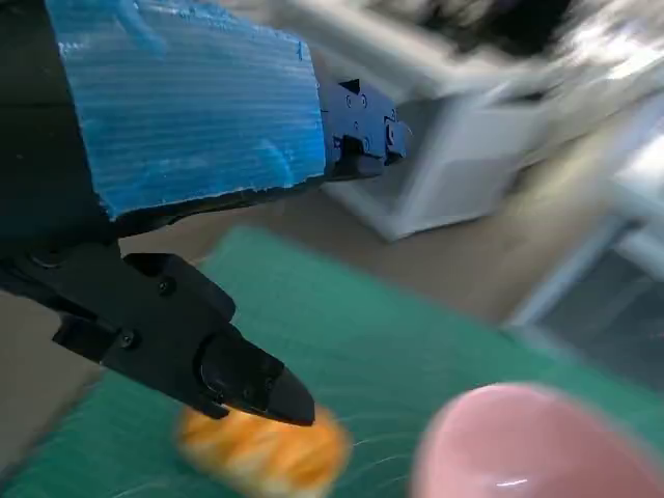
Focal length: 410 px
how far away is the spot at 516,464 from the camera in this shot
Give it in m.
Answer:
The spot at 516,464 sits about 0.296 meters away.
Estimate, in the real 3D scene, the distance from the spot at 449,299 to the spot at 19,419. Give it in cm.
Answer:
118.5 centimeters
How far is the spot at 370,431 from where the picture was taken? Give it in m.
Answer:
Roughly 0.327 meters from the viewpoint.
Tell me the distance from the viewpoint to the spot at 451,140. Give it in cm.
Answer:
Roughly 129.1 centimeters from the viewpoint.
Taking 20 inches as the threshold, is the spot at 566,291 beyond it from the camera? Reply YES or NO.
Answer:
YES
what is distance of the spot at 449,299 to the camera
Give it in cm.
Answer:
Its depth is about 134.8 centimeters.
